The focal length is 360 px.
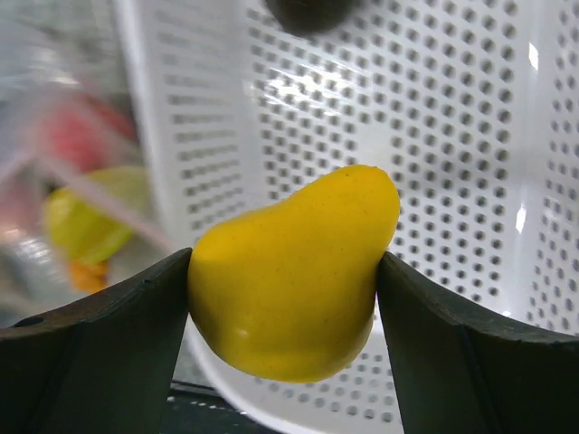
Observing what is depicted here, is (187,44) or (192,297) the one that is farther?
(187,44)

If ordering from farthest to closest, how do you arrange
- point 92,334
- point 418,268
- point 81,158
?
point 81,158, point 418,268, point 92,334

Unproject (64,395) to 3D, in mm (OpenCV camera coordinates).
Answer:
(-44, 34, 66)

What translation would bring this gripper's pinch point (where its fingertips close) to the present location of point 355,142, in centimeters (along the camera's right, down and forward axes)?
(4.7, -7.0, 10.1)

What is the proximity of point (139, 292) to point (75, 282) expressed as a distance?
0.27 meters

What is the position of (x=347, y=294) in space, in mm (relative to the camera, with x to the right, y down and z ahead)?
(17, 26, 118)

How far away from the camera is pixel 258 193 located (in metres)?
0.29

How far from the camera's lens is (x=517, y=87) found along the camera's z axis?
0.686 ft

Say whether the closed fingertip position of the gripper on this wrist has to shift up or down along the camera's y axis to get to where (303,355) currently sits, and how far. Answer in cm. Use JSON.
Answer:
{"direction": "down", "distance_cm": 2.6}

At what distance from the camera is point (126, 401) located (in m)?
0.09

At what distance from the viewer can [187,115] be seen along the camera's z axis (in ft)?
0.74

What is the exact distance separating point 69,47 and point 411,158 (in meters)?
0.31

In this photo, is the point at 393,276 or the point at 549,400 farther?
the point at 393,276

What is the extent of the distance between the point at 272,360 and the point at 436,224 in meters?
0.18

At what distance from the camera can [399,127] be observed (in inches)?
9.36

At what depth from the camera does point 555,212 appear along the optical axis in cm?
19.9

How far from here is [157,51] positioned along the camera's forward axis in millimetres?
204

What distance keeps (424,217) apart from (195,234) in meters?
0.16

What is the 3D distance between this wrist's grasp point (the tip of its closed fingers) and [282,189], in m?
0.14

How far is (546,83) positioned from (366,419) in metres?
0.23

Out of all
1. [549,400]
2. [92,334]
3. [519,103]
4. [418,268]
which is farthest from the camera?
[418,268]

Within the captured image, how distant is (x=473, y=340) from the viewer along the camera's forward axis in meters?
0.07

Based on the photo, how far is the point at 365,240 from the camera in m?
0.12

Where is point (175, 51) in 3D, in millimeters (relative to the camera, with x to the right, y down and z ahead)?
(-74, -100, 214)

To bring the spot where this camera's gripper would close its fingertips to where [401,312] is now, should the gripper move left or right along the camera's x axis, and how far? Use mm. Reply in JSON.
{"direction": "right", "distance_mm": 37}

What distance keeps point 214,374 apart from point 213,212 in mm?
114
